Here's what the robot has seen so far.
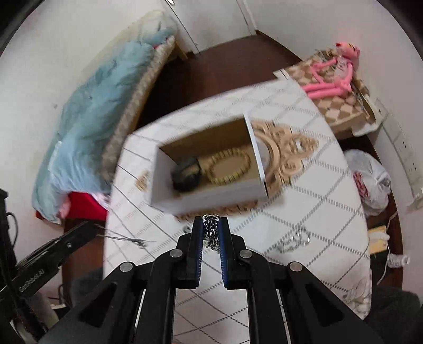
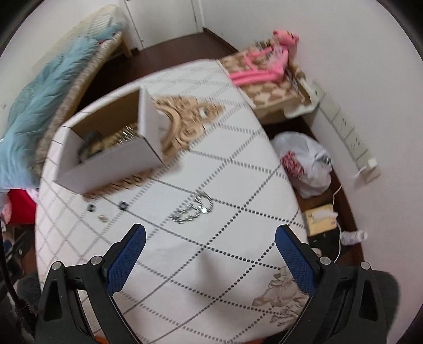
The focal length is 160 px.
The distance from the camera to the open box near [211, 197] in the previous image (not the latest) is 9 inches.
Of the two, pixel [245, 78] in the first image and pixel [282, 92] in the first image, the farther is pixel [245, 78] in the first image.
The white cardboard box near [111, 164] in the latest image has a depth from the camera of 8 inches.
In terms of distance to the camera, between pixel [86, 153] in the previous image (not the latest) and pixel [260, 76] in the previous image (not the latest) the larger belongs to pixel [260, 76] in the previous image (not the latest).
